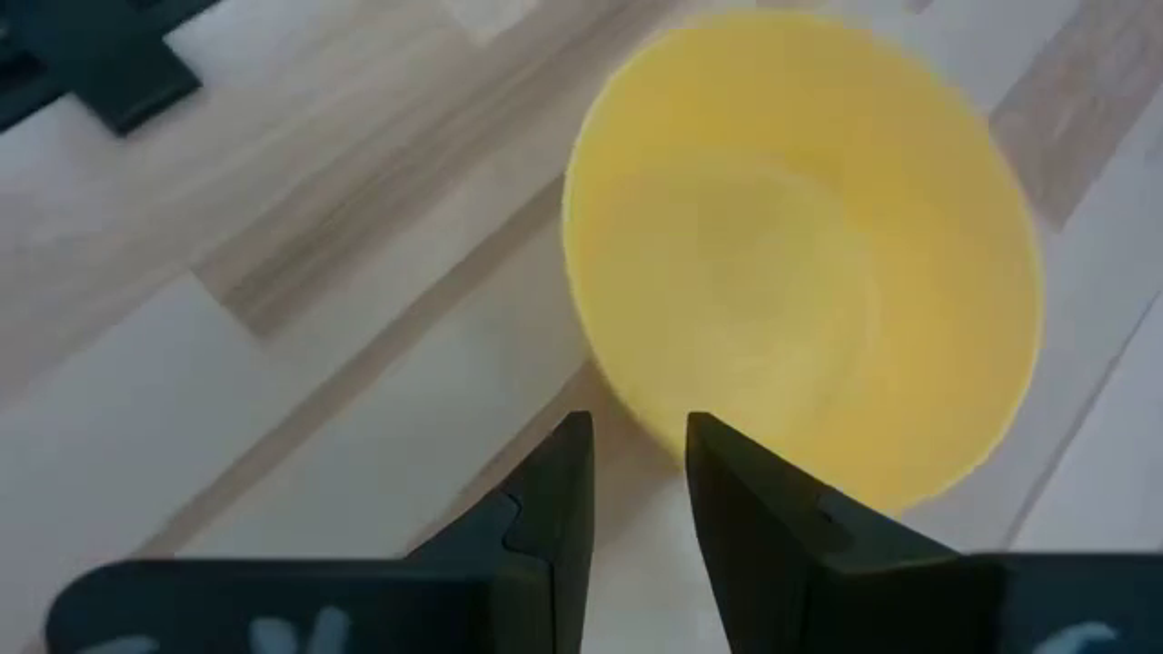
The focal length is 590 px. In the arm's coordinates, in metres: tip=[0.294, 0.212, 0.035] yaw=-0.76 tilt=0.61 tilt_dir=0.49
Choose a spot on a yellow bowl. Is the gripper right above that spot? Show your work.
Yellow bowl: at (805, 273)
Spot straight below the gripper: (583, 441)
Gap right in the image ≈ 0.066 m
Gap up in the image ≈ 0.049 m
Image right, in the arm's axes = (cos(yaw), sin(yaw)) = (cos(-0.76), sin(-0.76)) = (0.725, -0.689)
Image up, in the arm's axes = (-sin(yaw), cos(yaw)) = (0.689, 0.725)
Move = gap right × image right + gap up × image up = 0.066 × (0.725, -0.689) + 0.049 × (0.689, 0.725) = (0.082, -0.010) m
Target = tip + move = (0.294, 0.212) + (0.082, -0.010) = (0.376, 0.202) m
Distance to move = √(0.082² + (-0.010)²) = 0.083 m
Lined up (within 0.02 m)? 0.083 ≥ 0.02, so no
